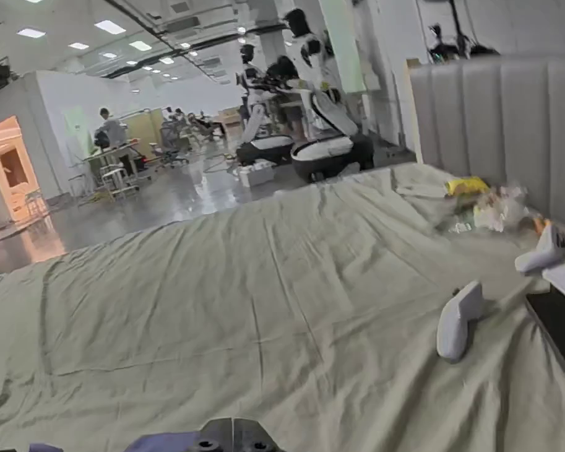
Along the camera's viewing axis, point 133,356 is 0.50 m out.
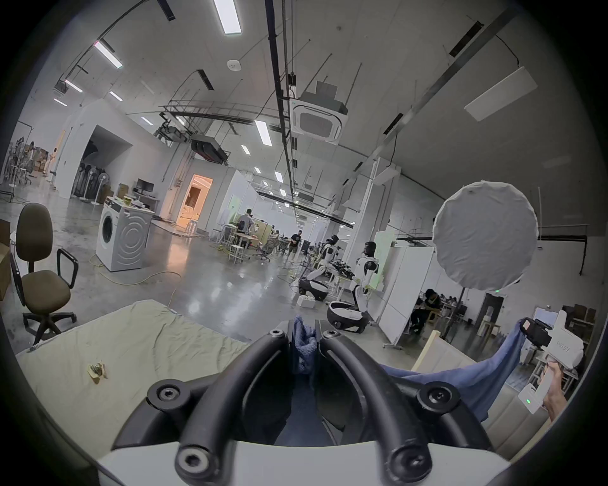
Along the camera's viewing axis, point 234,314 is 2.17 m out.
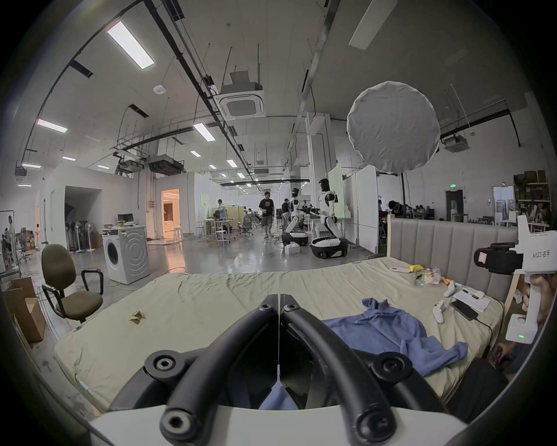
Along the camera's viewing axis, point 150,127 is 2.41 m out.
